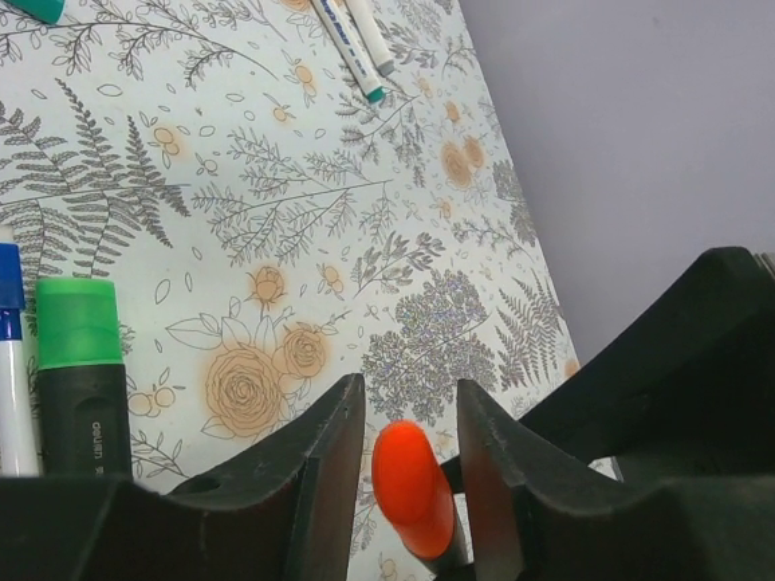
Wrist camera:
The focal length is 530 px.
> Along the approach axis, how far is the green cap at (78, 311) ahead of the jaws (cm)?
4.0 cm
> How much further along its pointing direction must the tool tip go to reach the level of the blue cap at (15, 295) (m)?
0.037 m
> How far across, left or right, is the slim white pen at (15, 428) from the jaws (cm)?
left by 13.0 cm
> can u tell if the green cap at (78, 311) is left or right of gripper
left
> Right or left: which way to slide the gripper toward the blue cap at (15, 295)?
left
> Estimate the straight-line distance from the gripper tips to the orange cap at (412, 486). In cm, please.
3.5 cm
